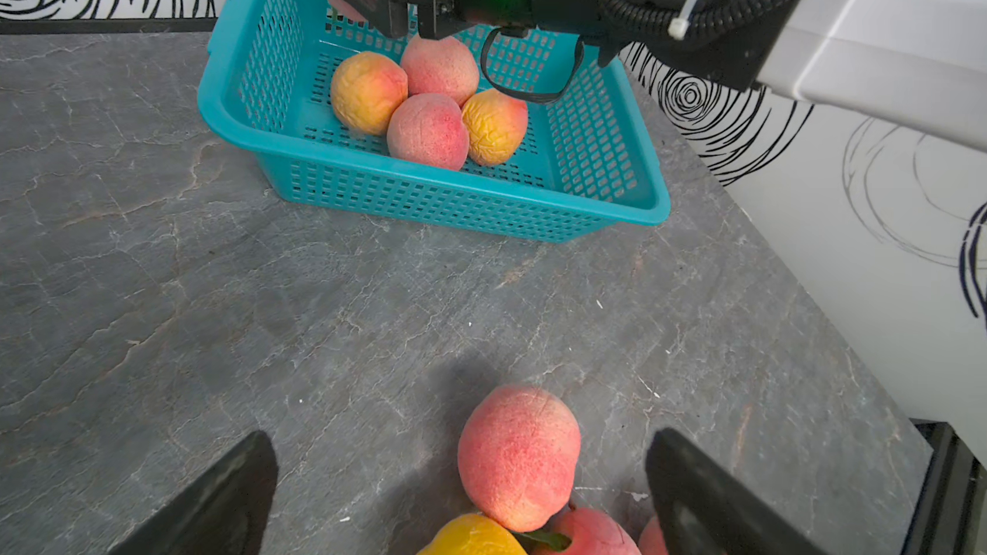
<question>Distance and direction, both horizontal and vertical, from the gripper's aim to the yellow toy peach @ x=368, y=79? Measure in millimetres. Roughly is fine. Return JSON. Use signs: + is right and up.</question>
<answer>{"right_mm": -79, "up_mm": 41}</answer>
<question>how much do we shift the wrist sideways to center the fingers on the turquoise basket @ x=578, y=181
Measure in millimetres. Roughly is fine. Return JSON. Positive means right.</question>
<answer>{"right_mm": 126}</answer>
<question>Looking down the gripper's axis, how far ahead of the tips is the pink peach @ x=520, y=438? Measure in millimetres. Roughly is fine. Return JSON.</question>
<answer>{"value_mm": 91}</answer>
